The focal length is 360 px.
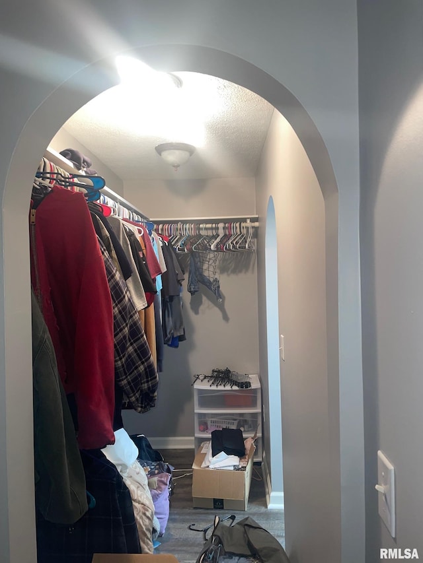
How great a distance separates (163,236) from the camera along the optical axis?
2.85 meters

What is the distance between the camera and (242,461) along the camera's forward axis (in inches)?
97.3

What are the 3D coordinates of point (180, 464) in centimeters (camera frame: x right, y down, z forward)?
(-26, 155, 302)

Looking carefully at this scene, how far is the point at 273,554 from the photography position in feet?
4.93

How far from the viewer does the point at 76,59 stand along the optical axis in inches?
32.0

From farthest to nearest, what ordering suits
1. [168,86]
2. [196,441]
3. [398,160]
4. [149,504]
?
[196,441], [149,504], [168,86], [398,160]

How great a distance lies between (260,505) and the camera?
2.42 metres

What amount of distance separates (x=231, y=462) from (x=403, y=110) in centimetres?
239

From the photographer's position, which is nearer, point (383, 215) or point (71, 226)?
point (383, 215)

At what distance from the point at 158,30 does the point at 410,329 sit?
811 mm

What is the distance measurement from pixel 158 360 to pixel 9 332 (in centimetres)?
144

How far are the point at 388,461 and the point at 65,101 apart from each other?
106 cm

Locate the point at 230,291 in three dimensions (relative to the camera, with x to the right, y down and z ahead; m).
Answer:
(0.17, 0.09, 3.29)

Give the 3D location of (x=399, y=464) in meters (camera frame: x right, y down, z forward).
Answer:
(0.34, 0.33, 0.65)

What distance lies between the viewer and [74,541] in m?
1.47

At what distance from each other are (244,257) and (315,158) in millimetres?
2375

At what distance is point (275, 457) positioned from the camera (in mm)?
2396

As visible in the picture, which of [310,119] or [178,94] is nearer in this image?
[310,119]

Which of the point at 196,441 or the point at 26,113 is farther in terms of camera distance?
the point at 196,441

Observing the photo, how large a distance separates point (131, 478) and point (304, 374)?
1.39 metres

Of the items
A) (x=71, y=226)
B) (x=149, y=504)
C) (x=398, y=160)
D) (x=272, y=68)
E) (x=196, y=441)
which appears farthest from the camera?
(x=196, y=441)

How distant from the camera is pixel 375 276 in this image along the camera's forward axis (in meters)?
0.74

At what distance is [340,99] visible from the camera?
2.64 ft
